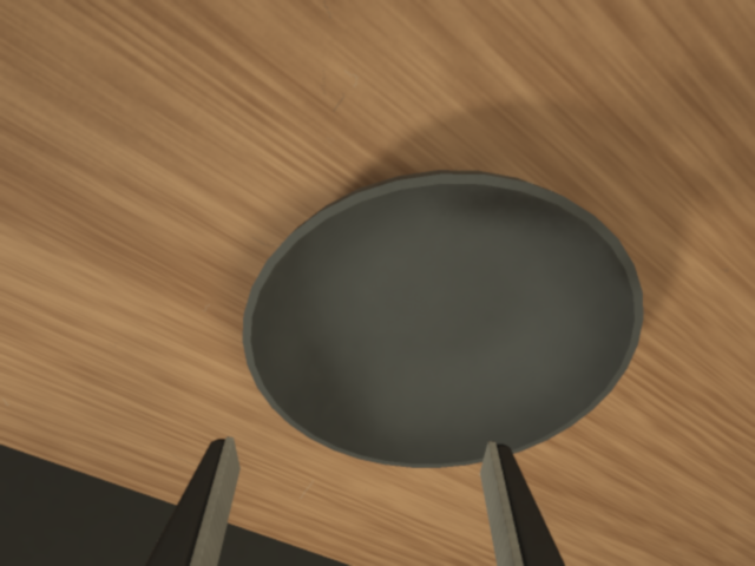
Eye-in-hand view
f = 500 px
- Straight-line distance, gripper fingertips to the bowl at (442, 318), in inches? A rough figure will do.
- 4 inches
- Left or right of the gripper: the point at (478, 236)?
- right
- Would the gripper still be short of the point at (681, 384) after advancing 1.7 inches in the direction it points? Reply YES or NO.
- YES
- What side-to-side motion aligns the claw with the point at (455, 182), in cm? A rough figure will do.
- 3 centimeters to the right
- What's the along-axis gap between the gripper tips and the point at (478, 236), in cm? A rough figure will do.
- 9 centimeters
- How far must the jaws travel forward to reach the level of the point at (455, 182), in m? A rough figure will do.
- 0.06 meters
